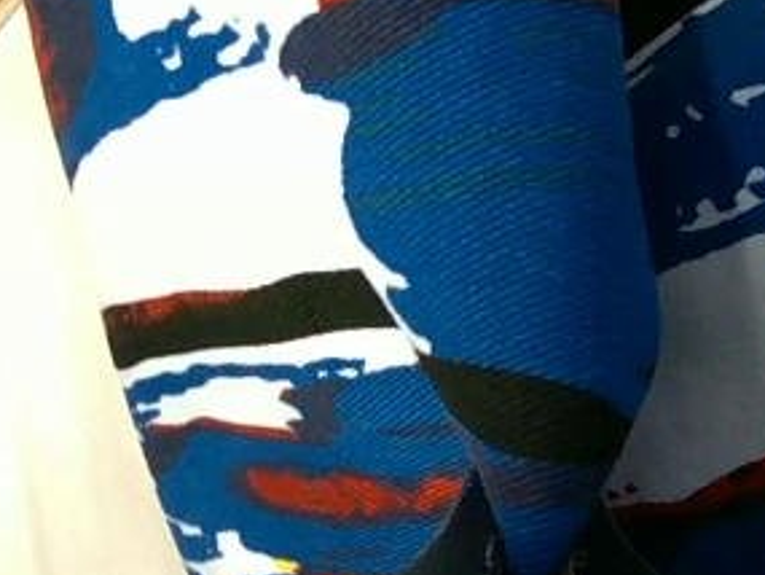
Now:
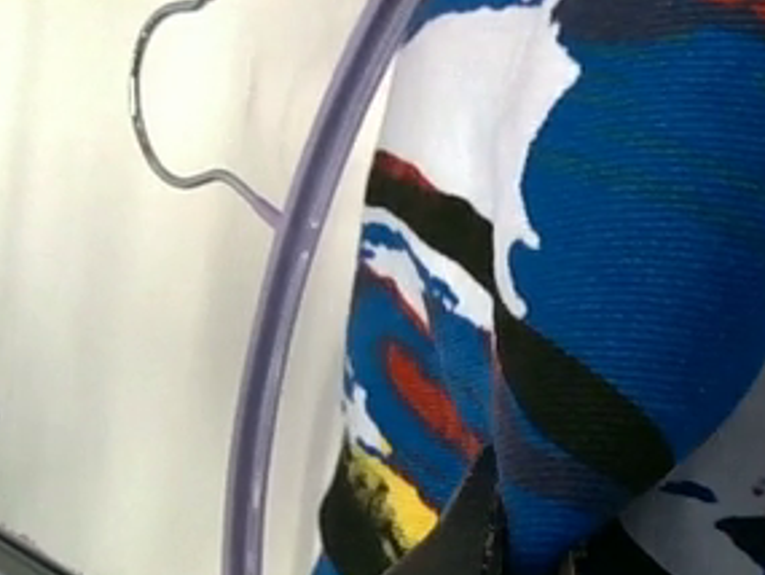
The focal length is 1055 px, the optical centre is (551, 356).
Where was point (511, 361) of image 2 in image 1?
moved
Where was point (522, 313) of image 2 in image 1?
moved
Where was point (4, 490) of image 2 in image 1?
out of view
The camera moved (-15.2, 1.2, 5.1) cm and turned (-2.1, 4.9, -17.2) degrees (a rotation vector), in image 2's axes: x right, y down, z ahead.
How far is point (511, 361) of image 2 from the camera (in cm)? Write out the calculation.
In image 1: it moved, so can't triangulate
Depth ~ 11.6 cm
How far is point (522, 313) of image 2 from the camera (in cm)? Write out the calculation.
In image 1: it moved, so can't triangulate
Depth ~ 11.6 cm
